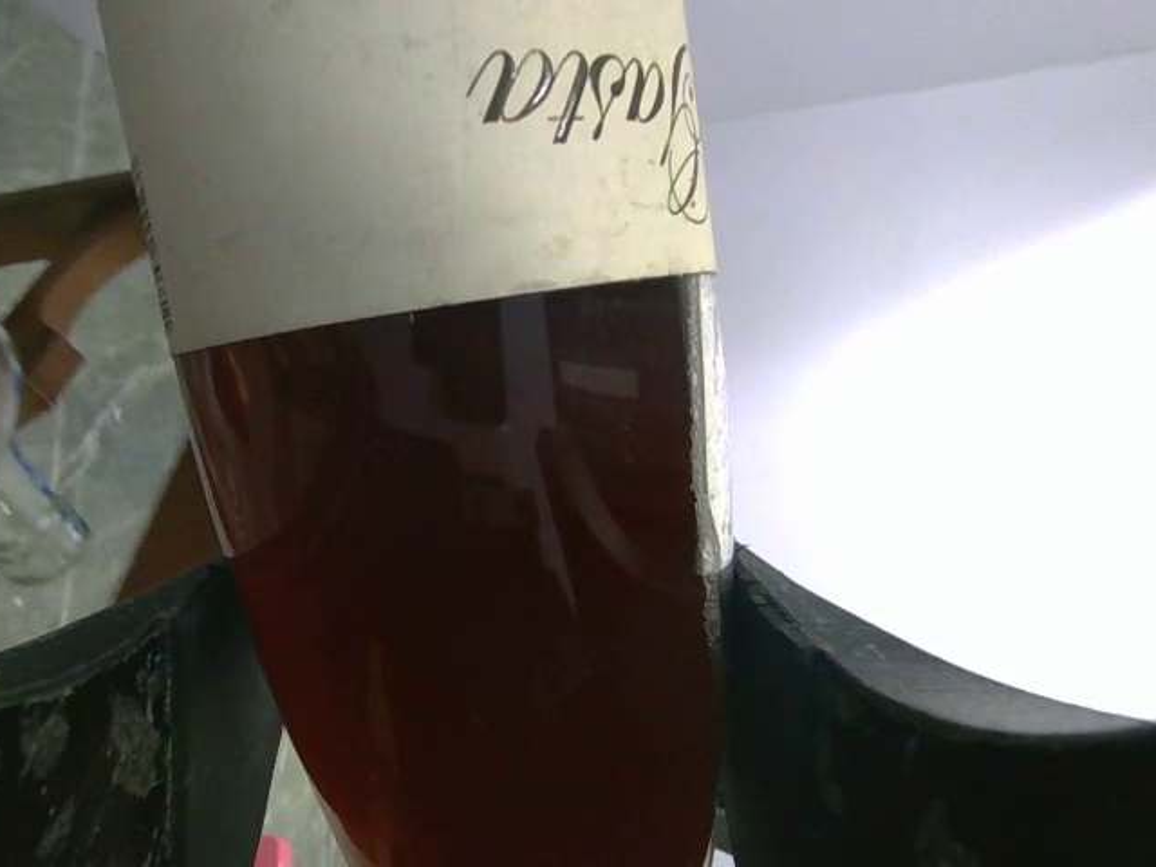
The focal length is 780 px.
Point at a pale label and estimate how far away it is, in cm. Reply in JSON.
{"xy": [412, 154], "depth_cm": 7.1}
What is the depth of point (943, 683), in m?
0.074
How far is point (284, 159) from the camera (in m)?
0.071
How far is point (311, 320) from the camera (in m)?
0.074
